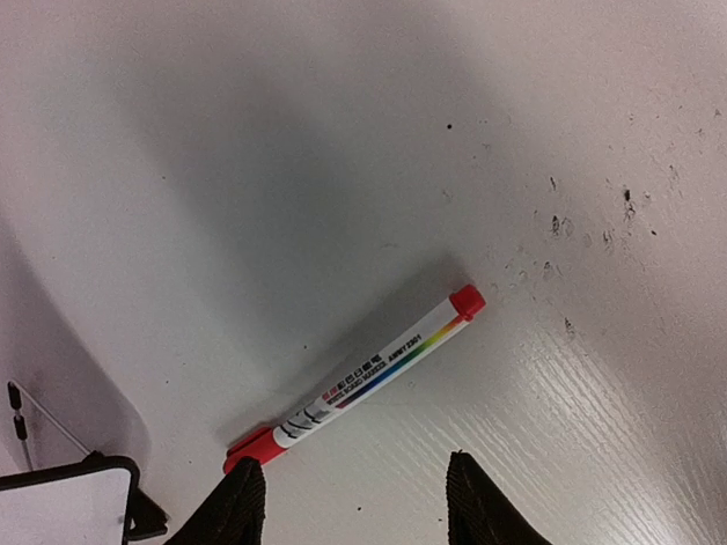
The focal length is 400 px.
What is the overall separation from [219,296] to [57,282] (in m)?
0.133

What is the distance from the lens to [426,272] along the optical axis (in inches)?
5.10

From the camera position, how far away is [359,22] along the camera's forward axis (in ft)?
0.386

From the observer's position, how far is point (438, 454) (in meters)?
0.142

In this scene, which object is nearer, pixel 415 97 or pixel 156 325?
pixel 415 97

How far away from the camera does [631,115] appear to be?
0.100m

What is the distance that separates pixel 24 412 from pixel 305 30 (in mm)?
385

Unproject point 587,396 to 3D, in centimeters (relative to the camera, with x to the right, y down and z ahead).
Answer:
(7.9, 4.4, 12.2)

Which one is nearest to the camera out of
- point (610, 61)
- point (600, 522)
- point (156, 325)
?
point (610, 61)

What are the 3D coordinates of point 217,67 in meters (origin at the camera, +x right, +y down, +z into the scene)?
(-0.057, -0.081, 0.136)

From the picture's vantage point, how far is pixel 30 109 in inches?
6.98

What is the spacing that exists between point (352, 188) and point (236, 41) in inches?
3.00

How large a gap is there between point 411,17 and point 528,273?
0.092 meters

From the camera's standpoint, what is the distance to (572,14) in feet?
0.320

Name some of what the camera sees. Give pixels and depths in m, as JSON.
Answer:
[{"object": "red-capped marker", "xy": [355, 383], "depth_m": 0.137}]

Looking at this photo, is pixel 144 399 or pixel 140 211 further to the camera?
pixel 144 399

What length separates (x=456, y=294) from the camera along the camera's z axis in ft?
0.410

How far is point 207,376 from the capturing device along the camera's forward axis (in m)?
0.167
